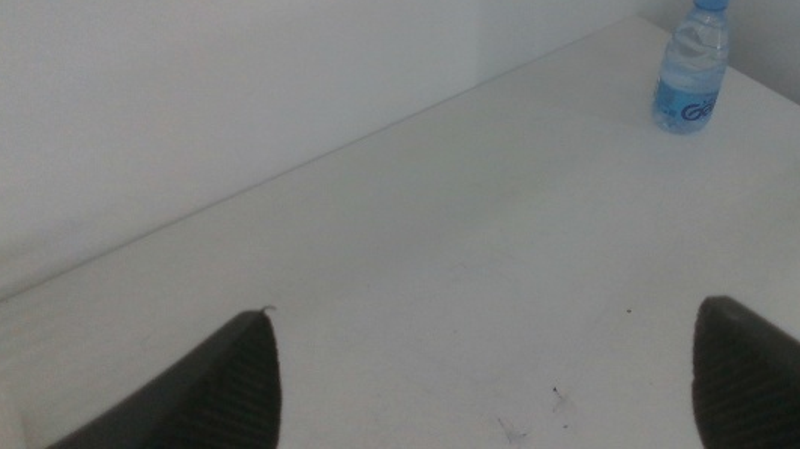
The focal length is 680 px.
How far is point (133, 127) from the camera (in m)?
0.593
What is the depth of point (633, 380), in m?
0.541
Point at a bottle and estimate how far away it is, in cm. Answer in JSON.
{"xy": [696, 50], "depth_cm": 68.3}
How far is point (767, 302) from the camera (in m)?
0.591
